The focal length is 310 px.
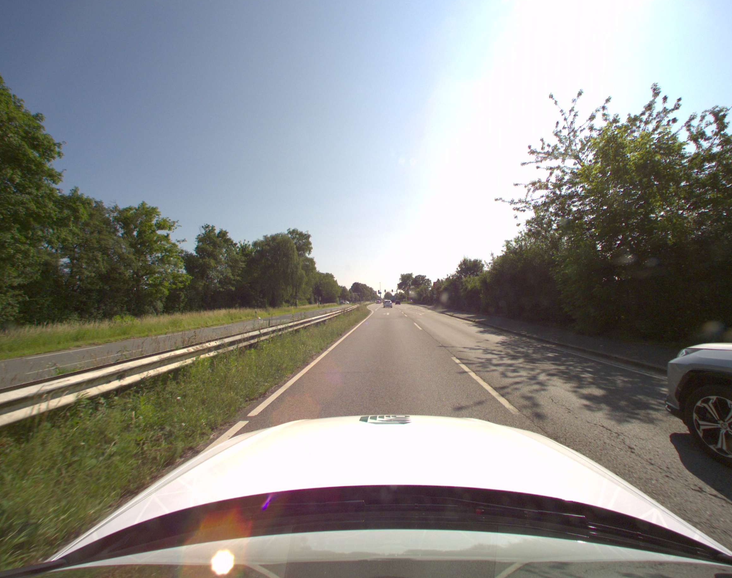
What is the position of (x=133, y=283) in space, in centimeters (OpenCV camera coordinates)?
(-2434, -56, 3375)

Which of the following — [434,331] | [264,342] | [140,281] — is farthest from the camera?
[140,281]

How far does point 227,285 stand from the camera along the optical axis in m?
48.2

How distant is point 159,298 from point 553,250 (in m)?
39.7

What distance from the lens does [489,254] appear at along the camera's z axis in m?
23.1

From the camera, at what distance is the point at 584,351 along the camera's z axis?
8854mm

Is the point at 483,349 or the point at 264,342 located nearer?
the point at 264,342

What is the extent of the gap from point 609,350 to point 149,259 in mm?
39417

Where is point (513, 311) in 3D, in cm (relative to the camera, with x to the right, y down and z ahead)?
(951, 148, 1922)

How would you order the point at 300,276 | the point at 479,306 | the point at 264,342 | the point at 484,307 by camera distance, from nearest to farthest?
the point at 264,342 < the point at 484,307 < the point at 479,306 < the point at 300,276

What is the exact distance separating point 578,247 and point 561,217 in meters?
2.60

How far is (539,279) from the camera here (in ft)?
54.4

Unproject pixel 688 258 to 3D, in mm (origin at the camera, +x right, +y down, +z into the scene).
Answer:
(8869, -822, 8021)

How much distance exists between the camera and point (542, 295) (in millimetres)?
16182

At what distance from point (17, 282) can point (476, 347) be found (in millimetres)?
20359

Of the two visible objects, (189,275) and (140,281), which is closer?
(140,281)

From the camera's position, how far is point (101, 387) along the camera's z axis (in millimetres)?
3828

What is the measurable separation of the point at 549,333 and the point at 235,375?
12.7m

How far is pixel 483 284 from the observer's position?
26166 millimetres

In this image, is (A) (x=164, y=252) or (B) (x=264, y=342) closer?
(B) (x=264, y=342)

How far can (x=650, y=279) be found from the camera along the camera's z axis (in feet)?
30.2

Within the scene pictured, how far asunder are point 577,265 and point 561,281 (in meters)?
2.09

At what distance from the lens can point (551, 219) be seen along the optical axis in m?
14.3
